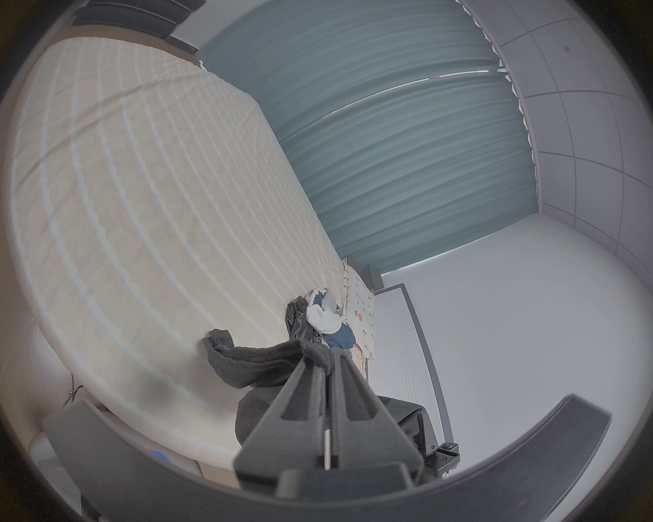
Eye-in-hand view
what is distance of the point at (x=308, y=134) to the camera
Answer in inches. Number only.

53.6

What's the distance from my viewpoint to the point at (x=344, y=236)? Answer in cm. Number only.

181.3

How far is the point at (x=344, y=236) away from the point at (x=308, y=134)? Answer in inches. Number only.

41.1

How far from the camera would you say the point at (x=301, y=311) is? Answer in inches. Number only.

23.5

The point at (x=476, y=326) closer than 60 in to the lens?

yes

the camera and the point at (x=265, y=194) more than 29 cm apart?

yes

